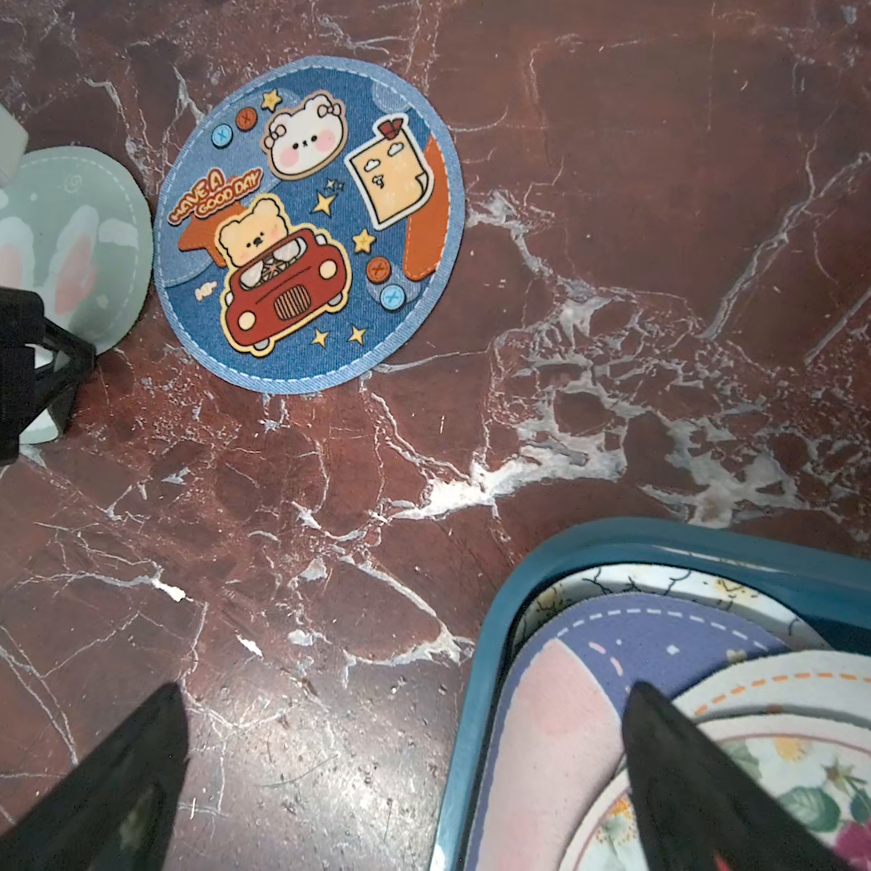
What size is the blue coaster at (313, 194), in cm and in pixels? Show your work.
True size ≈ 18.2 cm
Edges: (215, 372), (402, 80)
Apparent size = √((402 - 215)² + (372 - 80)²) = 347 px
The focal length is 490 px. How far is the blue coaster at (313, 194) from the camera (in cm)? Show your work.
Depth = focal length · true size / apparent size = 490 · 18.2 / 347 = 25.7 cm
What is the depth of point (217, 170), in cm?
28.7
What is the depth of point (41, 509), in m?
0.285
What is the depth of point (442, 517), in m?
0.240
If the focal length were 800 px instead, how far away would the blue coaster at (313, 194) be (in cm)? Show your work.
Depth = focal length · true size / apparent size = 800 · 18.2 / 347 = 42.0 cm
